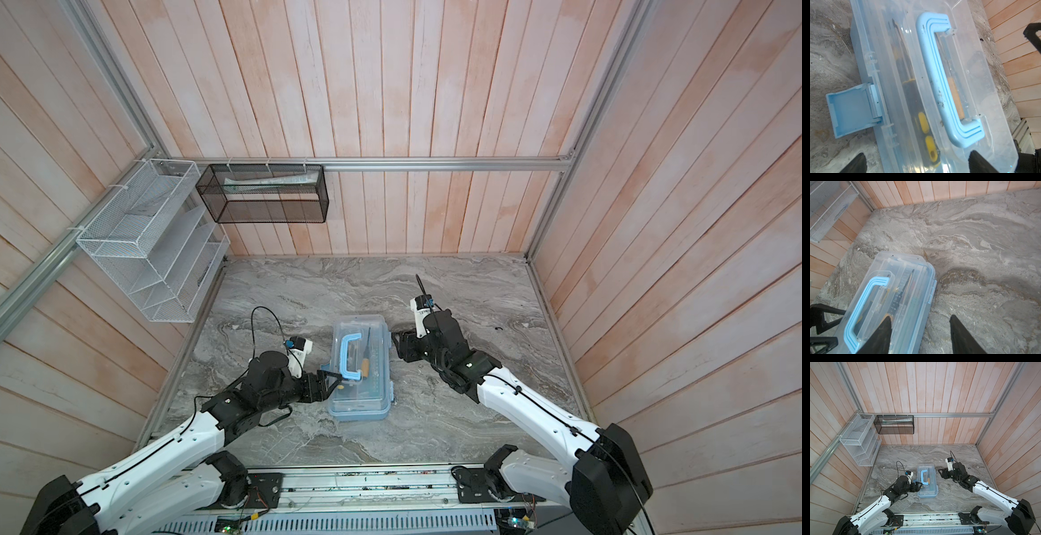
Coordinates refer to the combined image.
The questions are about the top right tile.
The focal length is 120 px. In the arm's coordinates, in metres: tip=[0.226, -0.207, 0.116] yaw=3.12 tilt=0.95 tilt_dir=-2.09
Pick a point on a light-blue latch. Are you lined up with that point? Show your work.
Light-blue latch: pixel (851, 109)
Going straight down, the gripper lands at: (898, 154)
Error right in the image ≈ -0.044 m
Error up in the image ≈ 0.043 m
Image right, in the arm's axes = (cos(yaw), sin(yaw)) = (cos(3.12), sin(3.12)) = (-1.000, 0.022)
Image up, in the arm's axes = (-sin(yaw), cos(yaw)) = (-0.022, -1.000)
Move = error right · image right + error up · image up = -0.044 · (-1.000, 0.022) + 0.043 · (-0.022, -1.000) = (0.043, -0.044) m
Target = tip + move = (0.226, -0.207) + (0.043, -0.044) = (0.269, -0.251) m
Distance to move = √(0.043² + (-0.044)²) = 0.062 m
Lined up (within 0.02 m)? 0.062 ≥ 0.02, so no
